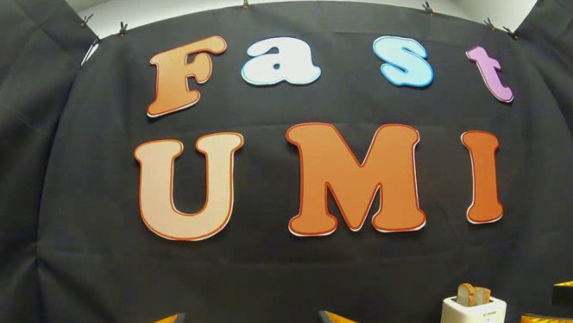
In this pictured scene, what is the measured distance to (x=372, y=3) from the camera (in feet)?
3.25

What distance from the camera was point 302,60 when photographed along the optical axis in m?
0.84

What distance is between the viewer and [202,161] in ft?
2.37

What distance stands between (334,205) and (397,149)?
24.5 centimetres

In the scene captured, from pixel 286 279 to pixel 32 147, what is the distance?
859 millimetres

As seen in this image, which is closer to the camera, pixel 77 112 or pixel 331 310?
pixel 331 310

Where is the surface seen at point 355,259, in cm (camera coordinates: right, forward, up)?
(18.1, 63.5, -26.9)

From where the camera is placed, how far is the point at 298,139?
28.27 inches

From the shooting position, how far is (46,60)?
646 mm

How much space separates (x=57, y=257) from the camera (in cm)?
54.2

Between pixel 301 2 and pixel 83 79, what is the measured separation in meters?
0.94

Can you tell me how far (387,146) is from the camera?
2.335ft

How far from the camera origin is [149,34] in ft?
3.14

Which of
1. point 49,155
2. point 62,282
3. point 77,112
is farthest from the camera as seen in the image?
point 77,112

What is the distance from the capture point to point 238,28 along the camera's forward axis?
0.94 meters

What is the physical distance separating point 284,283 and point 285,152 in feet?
1.24

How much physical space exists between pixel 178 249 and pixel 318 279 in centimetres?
37.4

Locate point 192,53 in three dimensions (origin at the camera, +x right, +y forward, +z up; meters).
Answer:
(-0.319, 0.896, 0.455)

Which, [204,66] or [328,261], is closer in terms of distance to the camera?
[328,261]

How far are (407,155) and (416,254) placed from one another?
297 mm

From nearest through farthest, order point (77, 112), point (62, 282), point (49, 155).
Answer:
point (62, 282)
point (49, 155)
point (77, 112)

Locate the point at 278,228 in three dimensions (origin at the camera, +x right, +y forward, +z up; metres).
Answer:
(-0.018, 0.659, -0.186)
